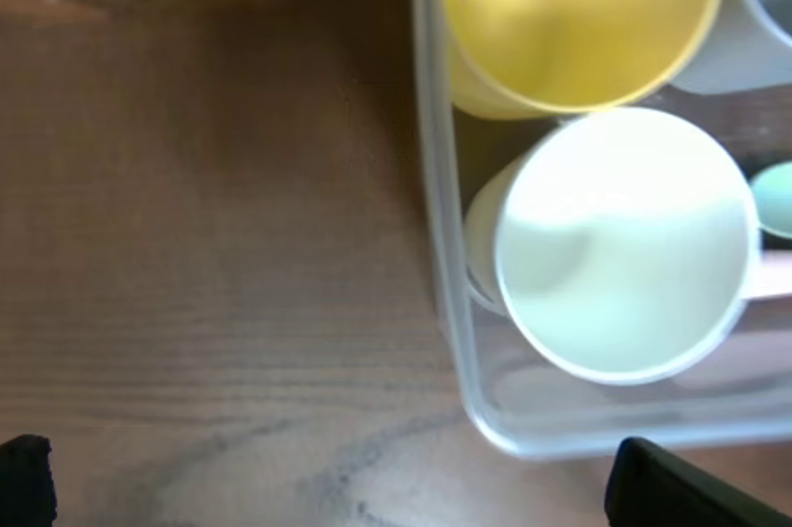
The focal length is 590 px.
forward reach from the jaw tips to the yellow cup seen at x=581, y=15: 16 centimeters.
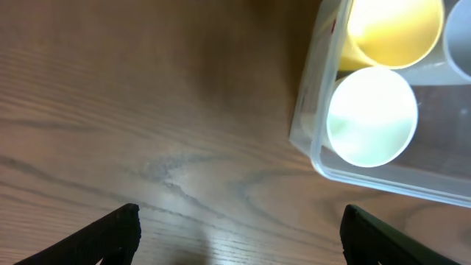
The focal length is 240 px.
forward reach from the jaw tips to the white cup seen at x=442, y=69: 15 centimeters.
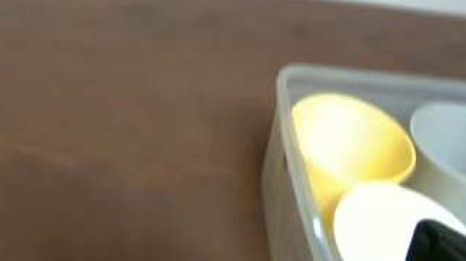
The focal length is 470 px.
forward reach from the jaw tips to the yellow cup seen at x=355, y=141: 19 centimeters.
